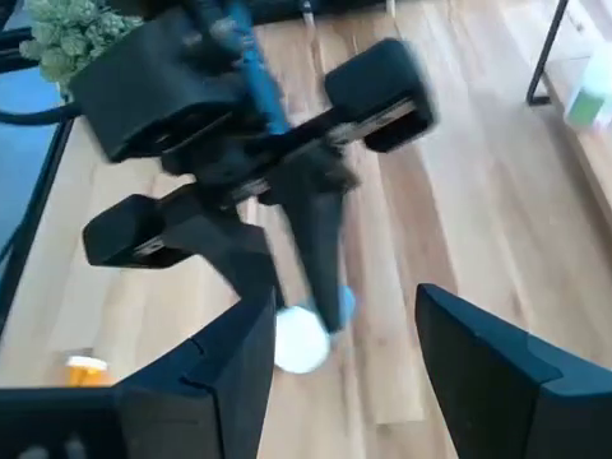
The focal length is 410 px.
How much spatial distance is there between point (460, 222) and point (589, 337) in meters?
0.13

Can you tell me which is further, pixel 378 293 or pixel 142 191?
pixel 142 191

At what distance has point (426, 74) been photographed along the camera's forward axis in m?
0.46

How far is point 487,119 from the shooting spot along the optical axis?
0.41 metres

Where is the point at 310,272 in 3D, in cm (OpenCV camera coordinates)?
(0.2, 2.0, 19.1)

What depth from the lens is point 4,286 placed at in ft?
1.32

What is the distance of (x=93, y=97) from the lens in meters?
0.15

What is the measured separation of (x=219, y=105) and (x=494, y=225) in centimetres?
27.5

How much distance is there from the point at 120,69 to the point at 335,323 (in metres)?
0.14

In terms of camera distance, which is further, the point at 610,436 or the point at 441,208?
the point at 441,208

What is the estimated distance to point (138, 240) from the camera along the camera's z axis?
218 millimetres

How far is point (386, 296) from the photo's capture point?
0.34m

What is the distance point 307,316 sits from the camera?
18.0 cm

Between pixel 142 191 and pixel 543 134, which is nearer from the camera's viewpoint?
pixel 543 134

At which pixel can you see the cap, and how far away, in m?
(300, 339), 0.181 m

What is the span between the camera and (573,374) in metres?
0.06

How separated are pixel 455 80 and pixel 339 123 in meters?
0.32

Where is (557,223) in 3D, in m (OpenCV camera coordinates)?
(0.214, -0.005, 0.345)
